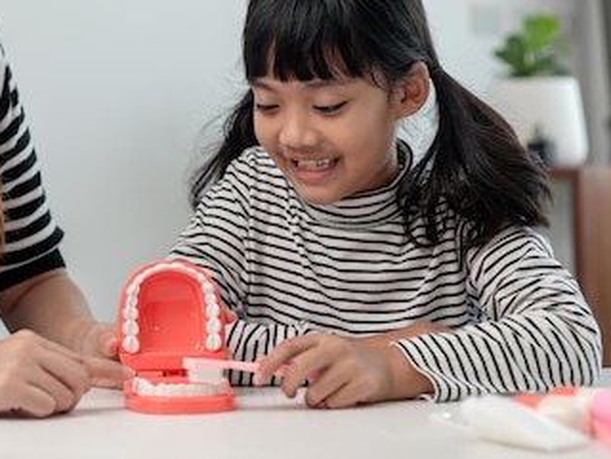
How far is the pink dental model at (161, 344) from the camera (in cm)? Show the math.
Opposite edges: (174, 261), (174, 414)
Physical size: about 13.9 cm
Size in the image = 414 - 261 = 153 px
Focal length: about 1510 px
Depth = focal length * physical size / size in the image = 1510 * 13.9 / 153 = 137.2 cm
